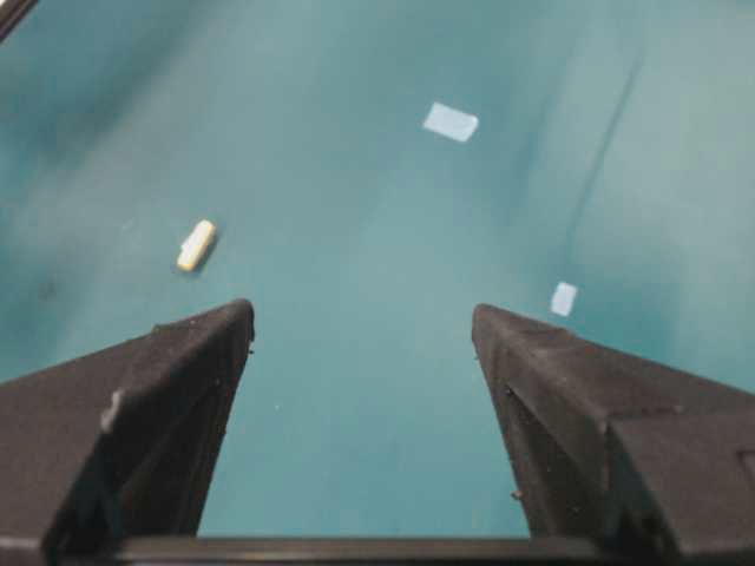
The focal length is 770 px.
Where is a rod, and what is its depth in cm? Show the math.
Pixel: (195, 245)
Edge pixels: (182, 270), (213, 223)
Apparent size = sqrt((213 - 182)^2 + (270 - 223)^2) = 56 px
Physical size: about 2.8 cm
Depth = focal length * physical size / apparent size = 770 * 2.8 / 56 = 38.5 cm
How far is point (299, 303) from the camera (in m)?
0.371
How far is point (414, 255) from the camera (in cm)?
39.6
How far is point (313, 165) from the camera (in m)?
0.398
